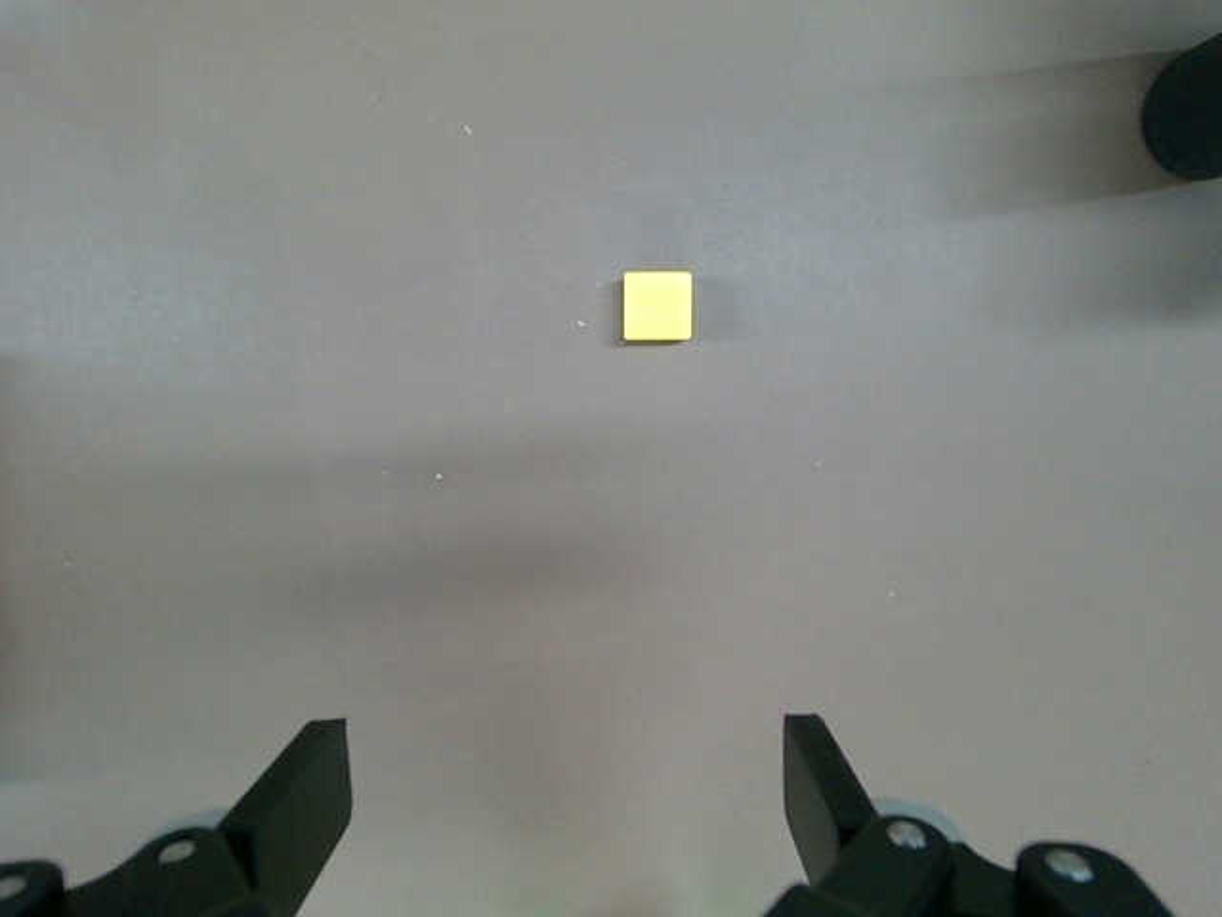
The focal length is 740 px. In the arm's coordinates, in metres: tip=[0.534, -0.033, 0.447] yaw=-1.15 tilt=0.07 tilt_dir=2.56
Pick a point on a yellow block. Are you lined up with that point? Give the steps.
Yellow block: at (655, 295)
Where the gripper would land: (629, 449)
Offset right in the picture ~ 0.022 m
Offset up in the picture ~ 0.122 m
Picture right, in the arm's axes = (cos(yaw), sin(yaw)) = (cos(-1.15), sin(-1.15)) = (0.408, -0.913)
Picture up, in the arm's axes = (-sin(yaw), cos(yaw)) = (0.913, 0.408)
Move = offset right * picture right + offset up * picture up = 0.022 * (0.408, -0.913) + 0.122 * (0.913, 0.408) = (0.120, 0.030) m
Target = tip + move = (0.534, -0.033) + (0.120, 0.030) = (0.654, -0.003) m
Distance to move = sqrt(0.120**2 + 0.030**2) = 0.124 m
Lined up (within 0.02 m)? 0.124 >= 0.02, so no
